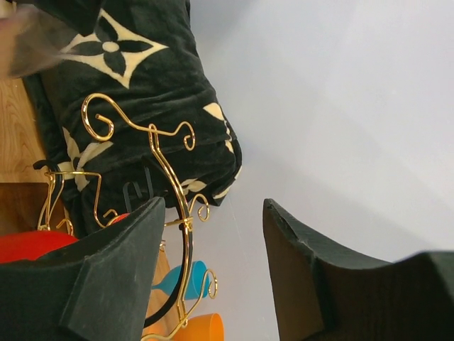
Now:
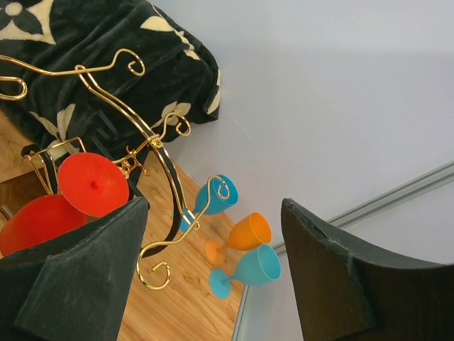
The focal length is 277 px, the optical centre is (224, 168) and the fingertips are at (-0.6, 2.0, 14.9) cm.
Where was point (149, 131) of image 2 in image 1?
[187, 211]
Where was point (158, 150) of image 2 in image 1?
[188, 233]
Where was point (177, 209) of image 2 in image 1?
[178, 290]
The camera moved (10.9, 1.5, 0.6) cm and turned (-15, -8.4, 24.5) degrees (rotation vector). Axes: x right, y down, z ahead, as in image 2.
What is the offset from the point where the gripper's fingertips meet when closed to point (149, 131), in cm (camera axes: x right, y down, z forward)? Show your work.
Match in image 1: (187, 211)
Lens distortion: small
With the camera's turn undone = (187, 211) rotated by (15, 8.4, -24.5) degrees = (233, 143)
Shift in x = 233 - 149 = 84 px
Pixels from centre = 233 - 224 = 9 px
Depth = (focal length * move right - pixels from centre * move ahead) / shift = (277 * 10.9 - 9 * 0.6) / 84 = (3019.3 - 5.4) / 84 = 3013.9 / 84 = 35.9 cm
Right of the camera = (x - centre x) * depth / focal length = (149 - 224) * 35.9 / 277 = -9.7 cm
Down from the camera = (y - centre y) * depth / focal length = (131 - 168) * 35.9 / 277 = -4.8 cm
Offset = (right, down, depth) - fingertips = (-9.7, -4.8, 35.9) - (-0.6, 2.0, 14.9) = (-9.1, -6.8, 21.0) cm
Between the fingers? no
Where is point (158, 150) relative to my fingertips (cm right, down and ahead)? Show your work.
Match in image 1: (188, 233)
Lens distortion: small
With the camera's turn undone = (188, 233) rotated by (15, 8.4, -24.5) degrees = (242, 162)
Shift in x = 242 - 158 = 84 px
Pixels from centre = 242 - 224 = 18 px
Depth = (focal length * move right - pixels from centre * move ahead) / shift = (277 * 10.9 - 18 * 0.6) / 84 = (3019.3 - 10.8) / 84 = 3008.5 / 84 = 35.8 cm
Right of the camera = (x - centre x) * depth / focal length = (158 - 224) * 35.8 / 277 = -8.5 cm
Down from the camera = (y - centre y) * depth / focal length = (150 - 168) * 35.8 / 277 = -2.3 cm
Offset = (right, down, depth) - fingertips = (-8.5, -2.3, 35.8) - (-0.6, 2.0, 14.9) = (-7.9, -4.3, 20.9) cm
Between the fingers? no
